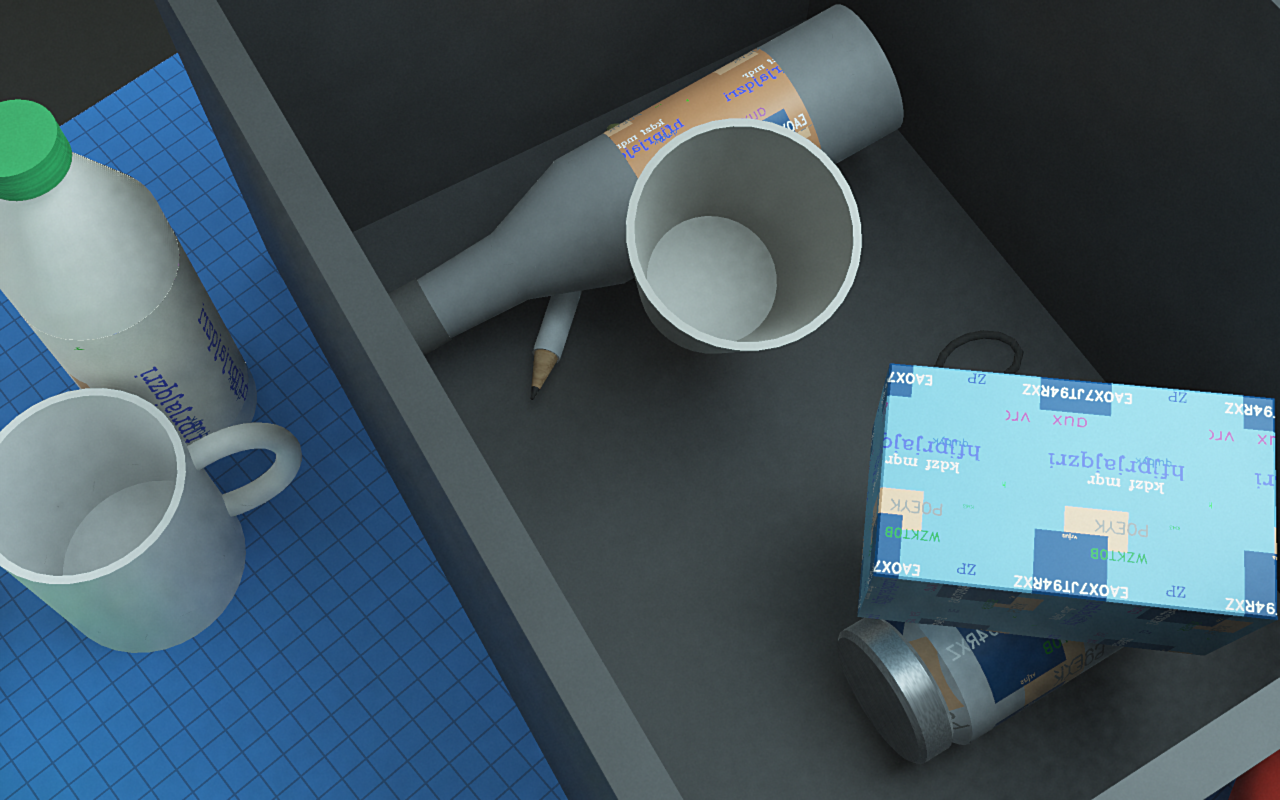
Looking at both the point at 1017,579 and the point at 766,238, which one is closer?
the point at 1017,579

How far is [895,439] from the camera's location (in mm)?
448

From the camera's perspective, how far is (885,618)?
50.0 centimetres

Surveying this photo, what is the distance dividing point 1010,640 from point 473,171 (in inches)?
12.82

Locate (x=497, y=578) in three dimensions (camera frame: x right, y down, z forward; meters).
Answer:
(-0.035, 0.044, 0.343)

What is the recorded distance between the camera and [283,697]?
553 millimetres

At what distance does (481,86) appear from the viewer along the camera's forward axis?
0.610 m

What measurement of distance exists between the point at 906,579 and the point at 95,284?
28.6cm

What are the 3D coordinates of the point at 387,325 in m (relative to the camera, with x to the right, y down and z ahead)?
(-0.067, -0.020, 0.375)

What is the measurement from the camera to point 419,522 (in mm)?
557

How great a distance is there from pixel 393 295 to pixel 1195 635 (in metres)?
0.334

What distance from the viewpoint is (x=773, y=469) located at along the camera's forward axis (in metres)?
0.592

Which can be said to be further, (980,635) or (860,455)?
(860,455)

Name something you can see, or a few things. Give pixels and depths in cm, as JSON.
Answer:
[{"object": "box", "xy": [1070, 510], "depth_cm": 43.6}, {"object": "bottle", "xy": [597, 180], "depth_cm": 57.3}]

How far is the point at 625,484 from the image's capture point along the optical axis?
0.589 metres

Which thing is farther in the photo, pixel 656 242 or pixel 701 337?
pixel 656 242

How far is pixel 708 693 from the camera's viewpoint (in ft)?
1.803

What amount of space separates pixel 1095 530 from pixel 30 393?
17.59 inches
